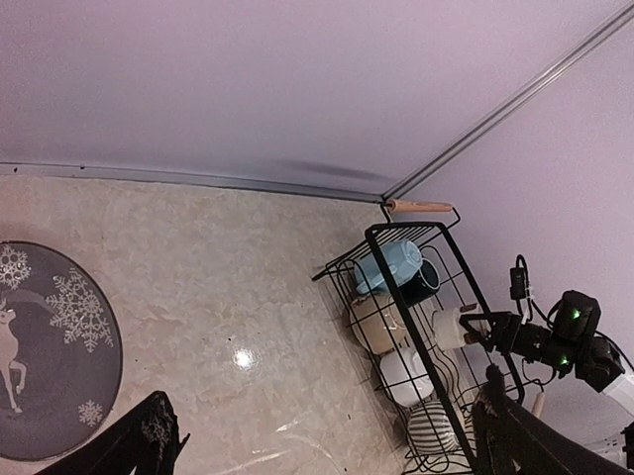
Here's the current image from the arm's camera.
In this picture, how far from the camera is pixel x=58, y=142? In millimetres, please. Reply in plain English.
The camera sees pixel x=58, y=142 at a depth of 369 mm.

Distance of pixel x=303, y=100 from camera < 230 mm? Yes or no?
no

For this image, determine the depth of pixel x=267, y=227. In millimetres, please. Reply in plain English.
The scene depth at pixel x=267, y=227 is 601 mm.

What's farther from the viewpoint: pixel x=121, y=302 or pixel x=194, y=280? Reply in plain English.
Between pixel x=121, y=302 and pixel x=194, y=280, the more distant from the lens is pixel x=194, y=280.

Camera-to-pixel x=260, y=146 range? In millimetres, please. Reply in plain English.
The z-distance from the camera to pixel x=260, y=146 is 577 mm.

